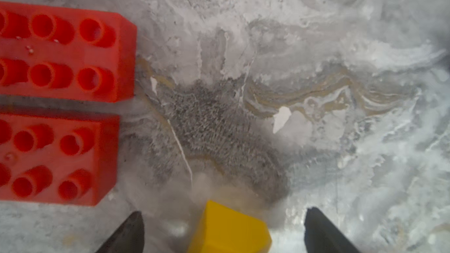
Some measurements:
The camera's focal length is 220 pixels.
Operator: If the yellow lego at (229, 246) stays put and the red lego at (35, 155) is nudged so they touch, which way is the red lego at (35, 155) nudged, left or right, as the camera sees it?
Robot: right
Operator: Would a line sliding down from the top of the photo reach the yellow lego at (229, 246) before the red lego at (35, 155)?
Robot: no
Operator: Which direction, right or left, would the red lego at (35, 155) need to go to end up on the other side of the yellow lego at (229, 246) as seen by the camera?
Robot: right
